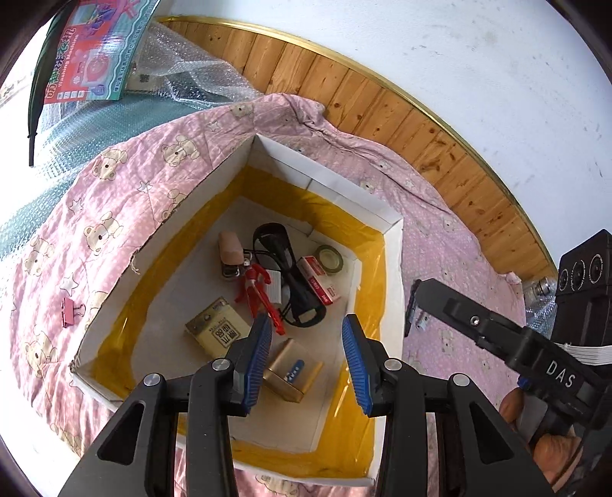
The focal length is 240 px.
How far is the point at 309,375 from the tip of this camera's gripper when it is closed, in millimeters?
116

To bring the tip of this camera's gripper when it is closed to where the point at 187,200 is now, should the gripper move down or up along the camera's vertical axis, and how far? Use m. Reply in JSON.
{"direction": "up", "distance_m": 0.084}

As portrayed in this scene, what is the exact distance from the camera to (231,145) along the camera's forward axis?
38.2 centimetres

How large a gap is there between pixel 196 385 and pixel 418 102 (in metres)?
0.650

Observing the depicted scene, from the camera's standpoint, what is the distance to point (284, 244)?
0.310 m

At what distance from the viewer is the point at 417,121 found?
47.0cm

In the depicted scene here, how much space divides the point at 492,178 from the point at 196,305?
2.445 ft

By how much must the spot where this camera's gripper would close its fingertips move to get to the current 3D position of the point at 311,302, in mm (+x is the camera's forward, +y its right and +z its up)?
(151, 8, -17)

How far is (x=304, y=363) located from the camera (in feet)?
0.715

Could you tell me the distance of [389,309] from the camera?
231 millimetres

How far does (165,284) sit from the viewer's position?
210mm

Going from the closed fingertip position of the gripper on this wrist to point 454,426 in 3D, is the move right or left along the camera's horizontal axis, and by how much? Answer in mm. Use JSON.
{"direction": "right", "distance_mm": 46}

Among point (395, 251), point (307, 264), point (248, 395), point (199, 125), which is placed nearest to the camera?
point (248, 395)

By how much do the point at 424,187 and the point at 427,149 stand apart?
108mm

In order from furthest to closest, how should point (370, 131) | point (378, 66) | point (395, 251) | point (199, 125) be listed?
1. point (370, 131)
2. point (378, 66)
3. point (199, 125)
4. point (395, 251)

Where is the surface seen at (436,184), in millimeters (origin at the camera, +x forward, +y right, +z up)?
(573, 372, 212)

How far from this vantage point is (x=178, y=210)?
0.167 m

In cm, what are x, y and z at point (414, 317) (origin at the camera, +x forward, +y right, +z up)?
(37.9, 19.4, -10.4)

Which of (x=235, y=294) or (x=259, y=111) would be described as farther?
(x=259, y=111)

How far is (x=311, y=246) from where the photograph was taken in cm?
36.2

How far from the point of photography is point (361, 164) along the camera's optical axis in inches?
21.04

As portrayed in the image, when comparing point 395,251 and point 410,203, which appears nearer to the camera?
point 395,251

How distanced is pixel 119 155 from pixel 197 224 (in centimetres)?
22.9

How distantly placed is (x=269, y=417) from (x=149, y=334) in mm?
158

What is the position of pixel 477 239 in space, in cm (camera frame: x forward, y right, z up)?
(60.5, 55.0, 6.3)

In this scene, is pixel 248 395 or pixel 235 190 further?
pixel 235 190

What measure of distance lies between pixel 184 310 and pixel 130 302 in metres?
0.097
